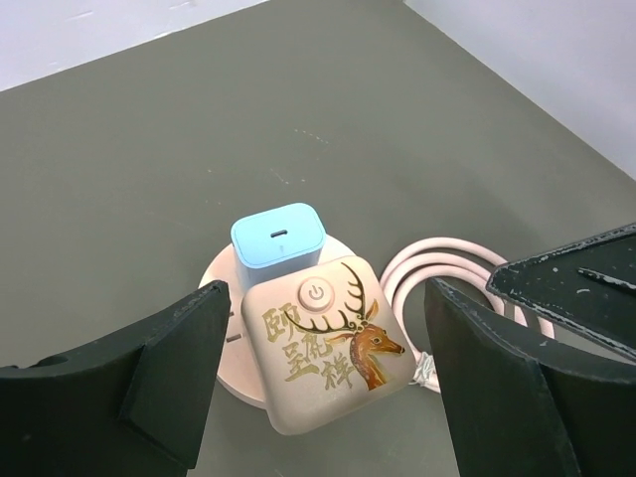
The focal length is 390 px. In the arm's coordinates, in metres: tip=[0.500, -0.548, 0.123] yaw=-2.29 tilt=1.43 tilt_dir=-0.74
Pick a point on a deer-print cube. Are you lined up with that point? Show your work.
Deer-print cube: pixel (305, 313)
Where the gripper would land if lowered vertically: (324, 291)
Offset right in the picture: about -0.007 m
Offset up in the picture: about -0.009 m
Picture right, in the arm's axes = (cos(yaw), sin(yaw)) = (cos(-2.29), sin(-2.29)) = (-0.659, -0.752)
Picture up, in the arm's axes = (-sin(yaw), cos(yaw)) = (0.752, -0.659)
Move = offset right * picture right + offset up * picture up = -0.007 * (-0.659, -0.752) + (-0.009) * (0.752, -0.659) = (-0.002, 0.011) m
New position = tip + move = (0.500, -0.548) + (-0.002, 0.011) = (0.498, -0.537) m
Distance to move = sqrt((-0.002)^2 + 0.011^2) = 0.011 m
Lined up (within 0.02 m)? 0.011 < 0.02, so yes
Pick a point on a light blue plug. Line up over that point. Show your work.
Light blue plug: pixel (276, 242)
Where the gripper would land if lowered vertically: (324, 291)
Offset right in the picture: about -0.021 m
Offset up in the picture: about 0.028 m
Picture right, in the arm's axes = (cos(yaw), sin(yaw)) = (cos(-2.29), sin(-2.29)) = (-0.659, -0.752)
Picture up, in the arm's axes = (-sin(yaw), cos(yaw)) = (0.752, -0.659)
Move = offset right * picture right + offset up * picture up = -0.021 * (-0.659, -0.752) + 0.028 * (0.752, -0.659) = (0.035, -0.003) m
New position = tip + move = (0.500, -0.548) + (0.035, -0.003) = (0.535, -0.551) m
Distance to move = sqrt(0.035^2 + (-0.003)^2) = 0.035 m
Lined up before the move (within 0.02 m)? 0.035 >= 0.02, so no
